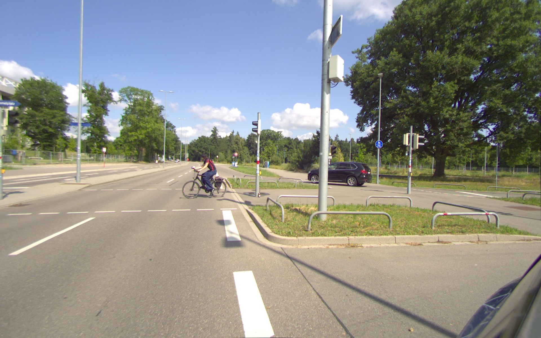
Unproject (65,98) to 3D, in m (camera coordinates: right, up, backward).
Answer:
(-55.62, 17.97, -77.16)

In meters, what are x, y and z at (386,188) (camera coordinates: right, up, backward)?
(7.66, -1.39, -17.95)

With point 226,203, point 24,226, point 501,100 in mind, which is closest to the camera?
point 24,226

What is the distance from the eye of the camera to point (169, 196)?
11.4 metres

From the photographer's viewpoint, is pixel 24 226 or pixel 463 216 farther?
pixel 463 216

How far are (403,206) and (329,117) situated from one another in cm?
437

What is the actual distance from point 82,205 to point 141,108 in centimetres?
7636

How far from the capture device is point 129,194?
11.9 metres

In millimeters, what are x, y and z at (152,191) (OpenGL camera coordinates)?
(-5353, -1163, -13086)

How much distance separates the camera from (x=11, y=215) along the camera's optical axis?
7274 millimetres

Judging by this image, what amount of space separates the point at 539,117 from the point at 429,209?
23.9 meters

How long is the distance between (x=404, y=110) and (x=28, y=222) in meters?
26.7

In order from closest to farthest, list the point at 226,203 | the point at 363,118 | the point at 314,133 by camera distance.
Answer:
the point at 226,203 < the point at 363,118 < the point at 314,133

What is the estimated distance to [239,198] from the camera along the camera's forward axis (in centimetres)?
1107

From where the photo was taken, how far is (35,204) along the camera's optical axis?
9.25 m

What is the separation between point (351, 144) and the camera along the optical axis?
65.9 meters

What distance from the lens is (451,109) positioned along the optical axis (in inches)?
1009

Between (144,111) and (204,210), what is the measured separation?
7904 centimetres

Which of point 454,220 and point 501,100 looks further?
point 501,100

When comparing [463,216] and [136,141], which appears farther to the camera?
[136,141]

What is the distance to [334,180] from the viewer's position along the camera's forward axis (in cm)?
2063

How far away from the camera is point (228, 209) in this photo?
8507 mm

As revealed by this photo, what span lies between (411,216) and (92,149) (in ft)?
266
